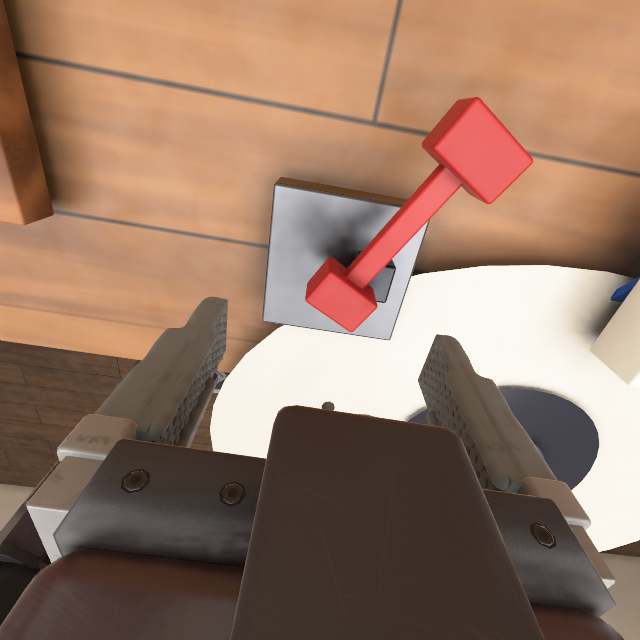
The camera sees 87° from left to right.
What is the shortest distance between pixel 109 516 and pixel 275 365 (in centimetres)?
22.2

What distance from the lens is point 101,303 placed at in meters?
0.280

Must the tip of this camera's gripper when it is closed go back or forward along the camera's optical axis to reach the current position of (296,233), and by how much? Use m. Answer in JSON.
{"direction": "forward", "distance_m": 0.060}

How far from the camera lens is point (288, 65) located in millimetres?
195

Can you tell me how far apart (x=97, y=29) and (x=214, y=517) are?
0.853 feet

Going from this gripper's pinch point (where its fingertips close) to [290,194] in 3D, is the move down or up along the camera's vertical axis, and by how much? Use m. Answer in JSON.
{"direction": "up", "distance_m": 0.087}

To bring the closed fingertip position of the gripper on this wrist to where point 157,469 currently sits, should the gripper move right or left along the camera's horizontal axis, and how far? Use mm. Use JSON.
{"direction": "left", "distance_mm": 35}

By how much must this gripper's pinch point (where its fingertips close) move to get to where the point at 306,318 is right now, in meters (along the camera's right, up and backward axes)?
(-0.014, 0.011, -0.092)

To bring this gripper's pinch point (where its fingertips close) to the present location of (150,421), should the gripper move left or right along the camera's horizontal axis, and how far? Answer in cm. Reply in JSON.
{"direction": "left", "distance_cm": 4.7}

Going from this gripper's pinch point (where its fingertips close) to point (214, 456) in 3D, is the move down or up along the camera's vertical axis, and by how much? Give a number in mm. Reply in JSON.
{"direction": "down", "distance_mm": 18}

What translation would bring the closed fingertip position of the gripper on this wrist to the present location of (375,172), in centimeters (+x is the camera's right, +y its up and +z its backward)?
(3.3, 10.8, -6.6)

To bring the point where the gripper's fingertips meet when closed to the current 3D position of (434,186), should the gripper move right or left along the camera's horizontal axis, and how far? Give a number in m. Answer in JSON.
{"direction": "right", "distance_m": 0.052}

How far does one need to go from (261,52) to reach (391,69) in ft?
0.248

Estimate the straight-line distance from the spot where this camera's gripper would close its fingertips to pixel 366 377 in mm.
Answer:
135

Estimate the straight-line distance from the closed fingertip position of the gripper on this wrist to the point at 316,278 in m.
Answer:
0.051

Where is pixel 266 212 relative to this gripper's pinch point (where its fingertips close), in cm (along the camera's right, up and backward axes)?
(-4.2, 8.7, -8.1)

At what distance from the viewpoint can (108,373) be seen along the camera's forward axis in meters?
1.515

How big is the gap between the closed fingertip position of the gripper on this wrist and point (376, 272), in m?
0.055

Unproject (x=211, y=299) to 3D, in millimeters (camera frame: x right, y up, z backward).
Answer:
(-46, 9, -144)

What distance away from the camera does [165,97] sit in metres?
0.205
